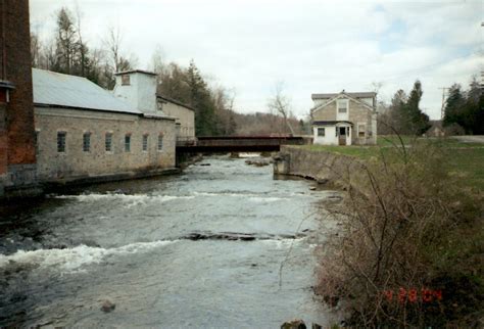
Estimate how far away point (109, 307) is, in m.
7.945
